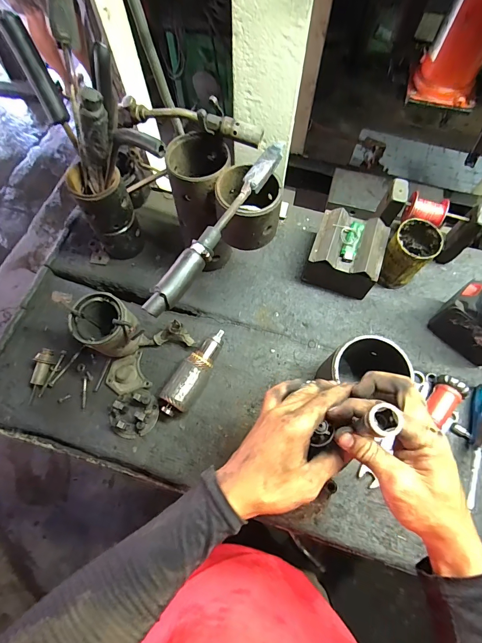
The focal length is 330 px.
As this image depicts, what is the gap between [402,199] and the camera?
53.9 cm

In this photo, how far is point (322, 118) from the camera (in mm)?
2154

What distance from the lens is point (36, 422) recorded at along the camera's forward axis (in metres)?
0.56

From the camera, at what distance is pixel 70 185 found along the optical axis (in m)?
0.52

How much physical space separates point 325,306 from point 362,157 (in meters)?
0.97

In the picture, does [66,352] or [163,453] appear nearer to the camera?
[163,453]

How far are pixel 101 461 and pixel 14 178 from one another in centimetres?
247.3

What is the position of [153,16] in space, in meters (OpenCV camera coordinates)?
(-0.400, -1.393, 1.520)

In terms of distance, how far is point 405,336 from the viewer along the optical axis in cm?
60.1

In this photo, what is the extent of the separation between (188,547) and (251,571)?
0.22 meters

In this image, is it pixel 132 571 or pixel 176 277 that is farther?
pixel 176 277

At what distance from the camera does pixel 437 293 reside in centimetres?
63.4

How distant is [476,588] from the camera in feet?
0.83

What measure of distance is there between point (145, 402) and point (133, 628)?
1.013 feet

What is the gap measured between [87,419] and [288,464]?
406 mm

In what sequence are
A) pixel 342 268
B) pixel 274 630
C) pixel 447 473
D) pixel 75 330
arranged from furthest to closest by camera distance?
1. pixel 342 268
2. pixel 75 330
3. pixel 274 630
4. pixel 447 473

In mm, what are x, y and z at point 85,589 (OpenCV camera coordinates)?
(-126, 217, 269)

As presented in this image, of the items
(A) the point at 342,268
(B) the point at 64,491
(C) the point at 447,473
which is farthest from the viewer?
(B) the point at 64,491

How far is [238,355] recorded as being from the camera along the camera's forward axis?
1.946ft

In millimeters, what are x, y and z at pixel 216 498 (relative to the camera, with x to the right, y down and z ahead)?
(-22, 156, 293)

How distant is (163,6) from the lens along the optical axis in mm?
1578

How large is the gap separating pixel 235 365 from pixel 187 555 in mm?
332

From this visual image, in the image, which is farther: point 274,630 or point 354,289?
point 354,289
